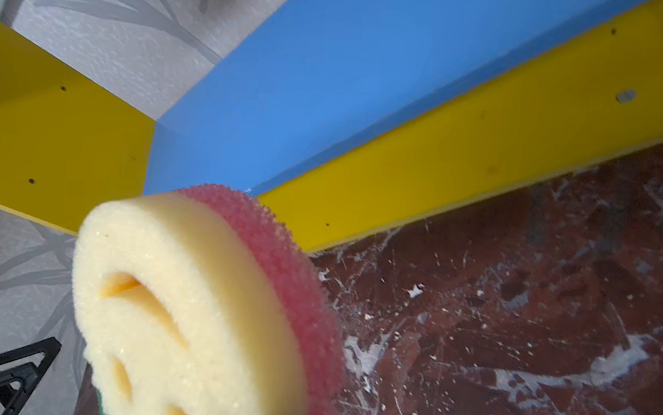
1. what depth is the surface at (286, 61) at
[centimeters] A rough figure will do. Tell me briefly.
Looking through the camera, the surface at (286, 61) is about 35 centimeters away.
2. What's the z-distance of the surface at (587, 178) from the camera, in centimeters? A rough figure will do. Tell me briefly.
From the lens, the surface at (587, 178) is about 32 centimeters away.
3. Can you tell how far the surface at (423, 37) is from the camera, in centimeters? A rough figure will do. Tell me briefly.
The surface at (423, 37) is at a depth of 27 centimeters.
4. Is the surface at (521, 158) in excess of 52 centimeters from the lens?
no
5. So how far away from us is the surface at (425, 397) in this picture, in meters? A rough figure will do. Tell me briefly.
Relative to the camera, the surface at (425, 397) sits at a depth of 0.32 meters.
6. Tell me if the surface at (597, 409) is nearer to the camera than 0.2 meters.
no
